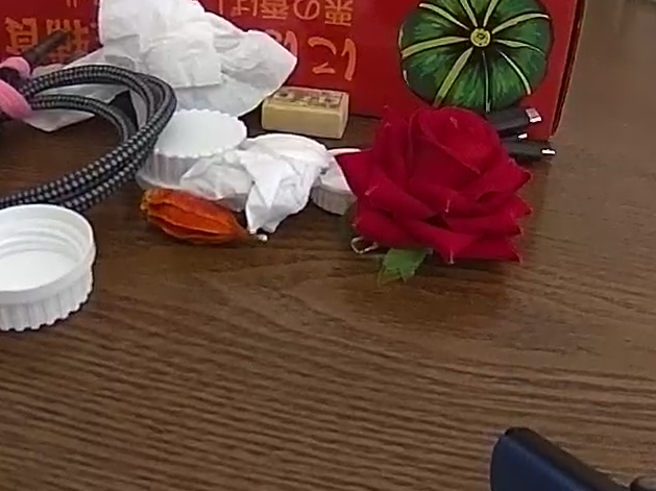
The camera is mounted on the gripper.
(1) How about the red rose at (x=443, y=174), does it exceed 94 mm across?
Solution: no
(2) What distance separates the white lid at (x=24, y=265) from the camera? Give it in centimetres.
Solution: 20.3 cm
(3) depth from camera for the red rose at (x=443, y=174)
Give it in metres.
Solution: 0.215 m
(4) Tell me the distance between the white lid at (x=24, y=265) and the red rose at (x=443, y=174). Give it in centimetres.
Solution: 11.9 cm
